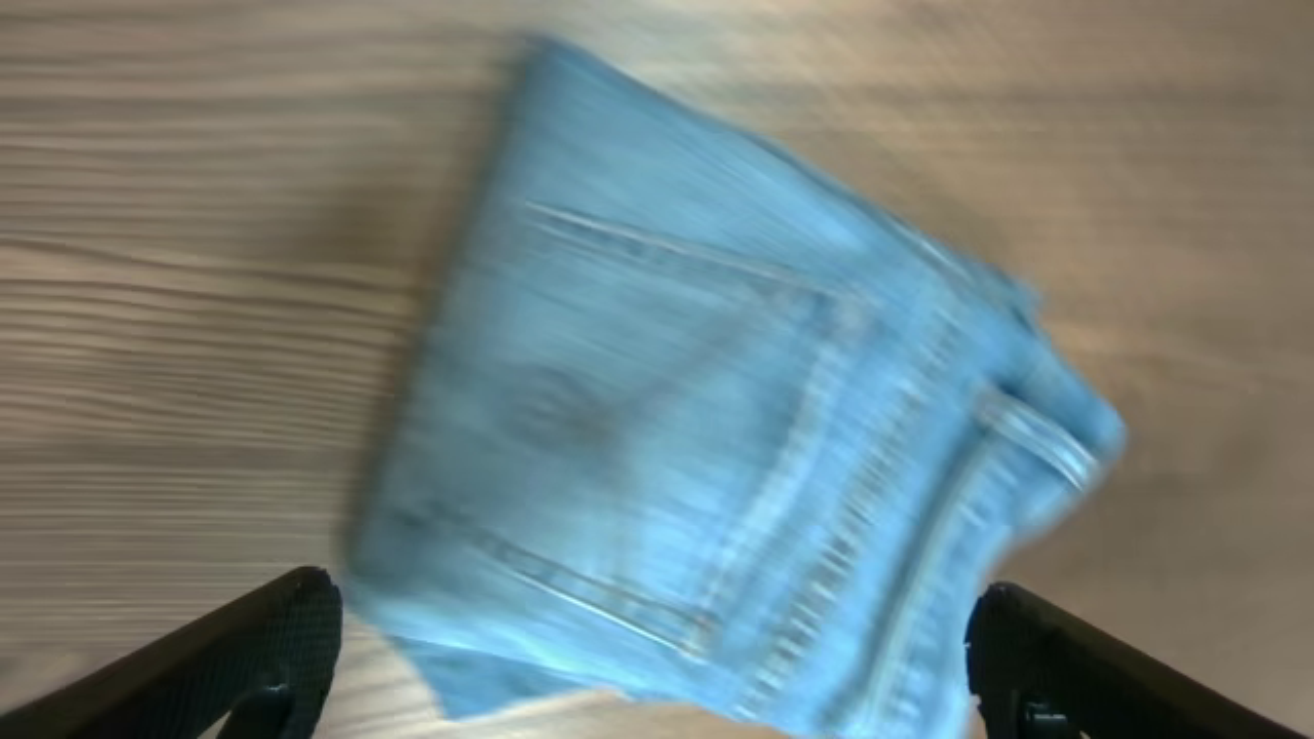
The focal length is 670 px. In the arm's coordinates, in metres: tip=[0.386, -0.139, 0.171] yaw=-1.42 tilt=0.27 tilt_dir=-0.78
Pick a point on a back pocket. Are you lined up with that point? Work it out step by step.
Back pocket: at (637, 356)
Spot straight below the gripper: (567, 356)
Gap right in the image ≈ 0.023 m
Gap up in the image ≈ 0.000 m
Image right, in the arm's axes = (cos(yaw), sin(yaw)) = (cos(-1.42), sin(-1.42)) = (0.150, -0.989)
Image up, in the arm's axes = (-sin(yaw), cos(yaw)) = (0.989, 0.150)
Move = gap right · image right + gap up · image up = 0.023 · (0.150, -0.989) + 0.000 · (0.989, 0.150) = (0.003, -0.023) m
Target = tip + move = (0.386, -0.139) + (0.003, -0.023) = (0.389, -0.162) m
Distance to move = √(0.003² + (-0.023)²) = 0.023 m
Lined up (within 0.02 m)? 0.023 ≥ 0.02, so no
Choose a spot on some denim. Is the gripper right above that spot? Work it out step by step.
Denim: at (750, 421)
Spot straight below the gripper: (567, 356)
Gap right in the image ≈ 0.064 m
Gap up in the image ≈ -0.027 m
Image right, in the arm's axes = (cos(yaw), sin(yaw)) = (cos(-1.42), sin(-1.42)) = (0.150, -0.989)
Image up, in the arm's axes = (-sin(yaw), cos(yaw)) = (0.989, 0.150)
Move = gap right · image right + gap up · image up = 0.064 · (0.150, -0.989) + (-0.027) · (0.989, 0.150) = (-0.017, -0.067) m
Target = tip + move = (0.386, -0.139) + (-0.017, -0.067) = (0.369, -0.206) m
Distance to move = √((-0.017)² + (-0.067)²) = 0.069 m
Lined up (within 0.02 m)? 0.069 ≥ 0.02, so no
